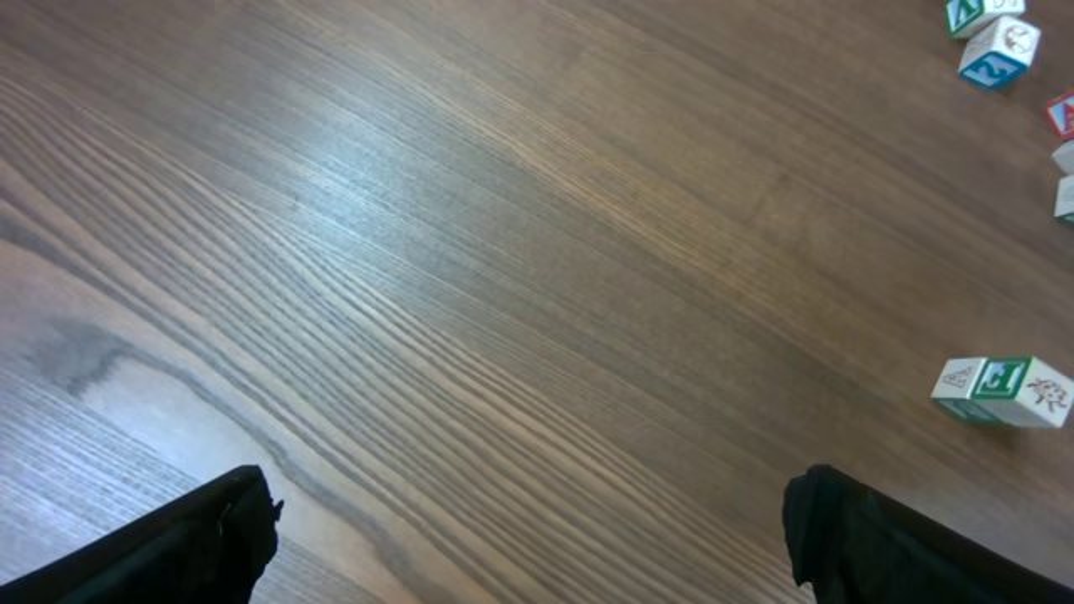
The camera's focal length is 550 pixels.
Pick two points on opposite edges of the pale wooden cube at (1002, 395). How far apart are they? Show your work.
Real span: about 4.0 cm
Opposite edges: (1002, 358), (1002, 423)
Span in the image = 423 - 358 = 65 px
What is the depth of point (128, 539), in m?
0.067
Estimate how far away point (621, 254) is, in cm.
35.9
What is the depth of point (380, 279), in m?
0.343
